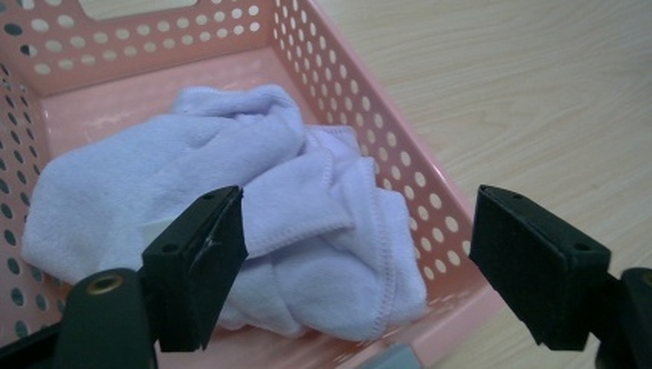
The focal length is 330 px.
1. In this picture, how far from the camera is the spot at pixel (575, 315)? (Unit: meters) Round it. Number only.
0.07
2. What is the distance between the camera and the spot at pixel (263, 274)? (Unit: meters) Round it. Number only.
0.16
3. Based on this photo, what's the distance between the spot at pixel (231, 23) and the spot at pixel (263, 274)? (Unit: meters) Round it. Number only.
0.23
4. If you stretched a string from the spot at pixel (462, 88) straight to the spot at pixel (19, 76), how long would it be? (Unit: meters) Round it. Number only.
0.37
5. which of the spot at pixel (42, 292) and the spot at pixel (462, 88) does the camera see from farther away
spot at pixel (462, 88)
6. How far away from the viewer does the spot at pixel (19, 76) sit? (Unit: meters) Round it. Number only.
0.24
